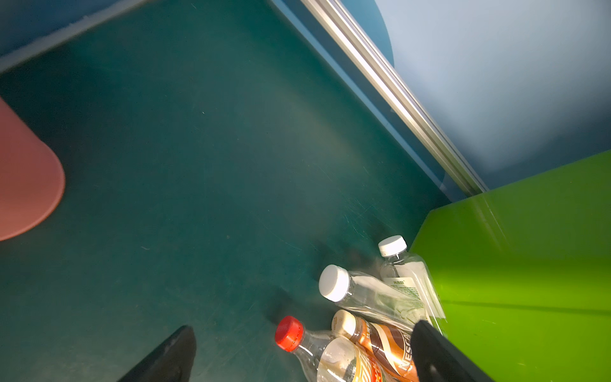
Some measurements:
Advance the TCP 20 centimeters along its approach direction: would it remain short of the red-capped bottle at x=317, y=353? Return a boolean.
false

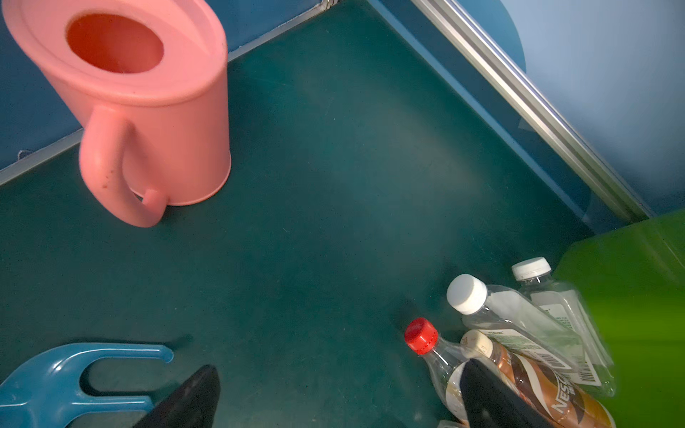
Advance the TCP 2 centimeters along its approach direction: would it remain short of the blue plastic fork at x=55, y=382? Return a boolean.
true

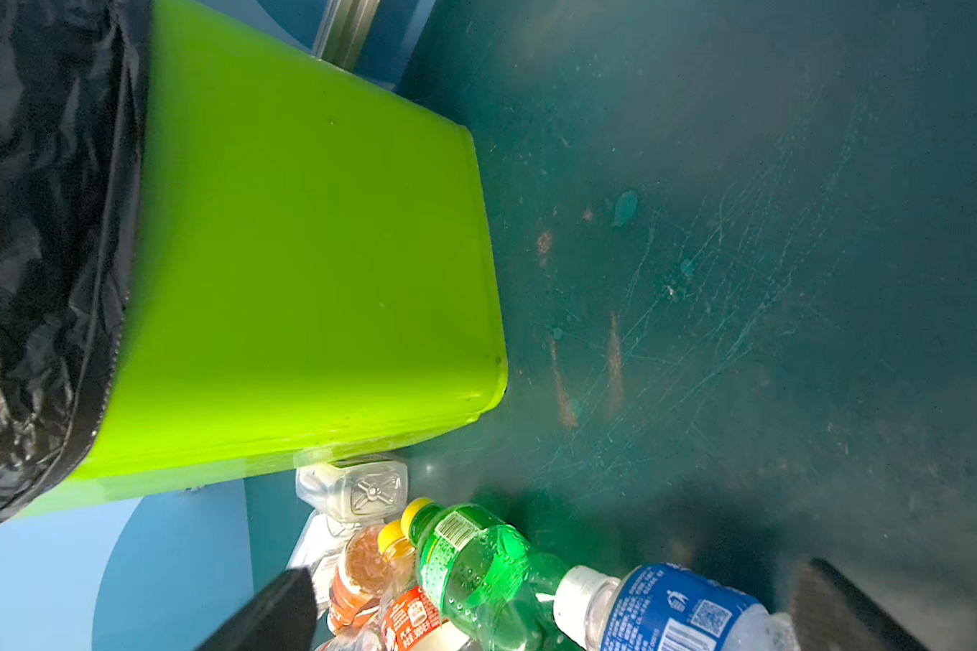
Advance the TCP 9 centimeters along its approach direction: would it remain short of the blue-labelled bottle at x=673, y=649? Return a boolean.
false

